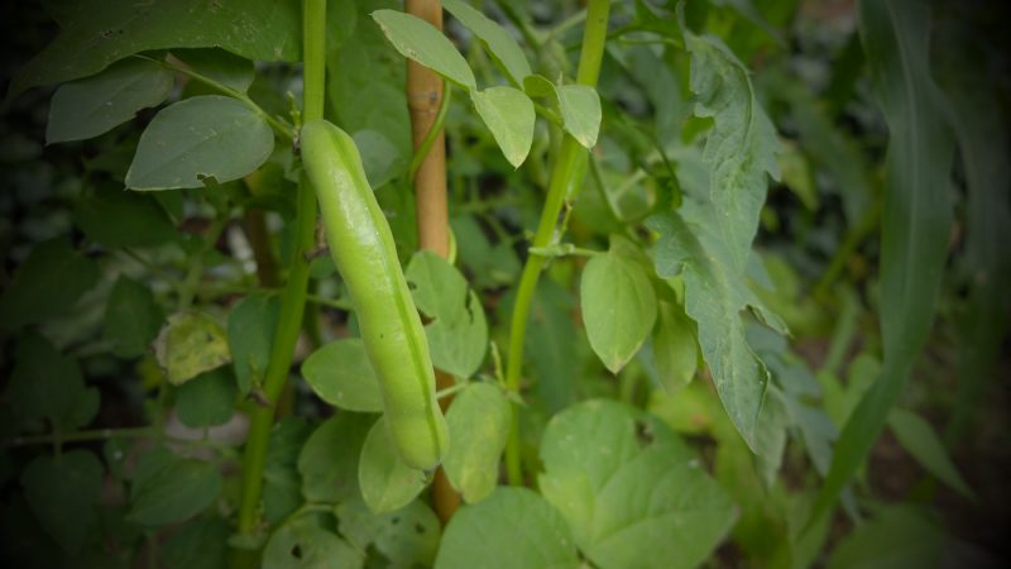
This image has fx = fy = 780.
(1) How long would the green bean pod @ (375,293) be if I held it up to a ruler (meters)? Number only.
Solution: 0.135
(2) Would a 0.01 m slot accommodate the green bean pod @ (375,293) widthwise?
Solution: Nope.
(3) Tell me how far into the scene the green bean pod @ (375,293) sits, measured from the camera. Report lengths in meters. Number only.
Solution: 0.287
